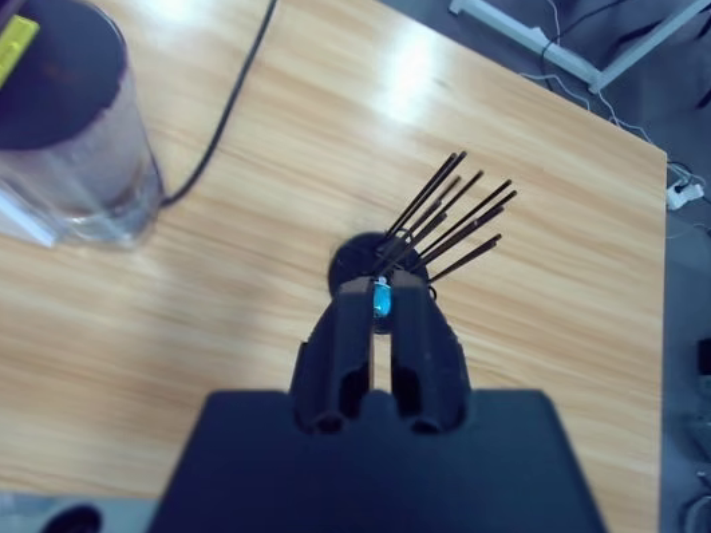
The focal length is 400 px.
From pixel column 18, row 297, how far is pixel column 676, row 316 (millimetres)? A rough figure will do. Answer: 1975
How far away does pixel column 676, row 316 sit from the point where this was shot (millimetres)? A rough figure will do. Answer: 1512
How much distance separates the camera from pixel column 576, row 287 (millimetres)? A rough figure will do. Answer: 487
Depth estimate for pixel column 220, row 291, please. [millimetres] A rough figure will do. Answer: 379
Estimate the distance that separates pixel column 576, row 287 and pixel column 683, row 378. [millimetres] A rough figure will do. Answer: 1439
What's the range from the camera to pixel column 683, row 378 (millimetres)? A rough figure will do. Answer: 1435
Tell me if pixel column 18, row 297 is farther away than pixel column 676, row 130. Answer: no
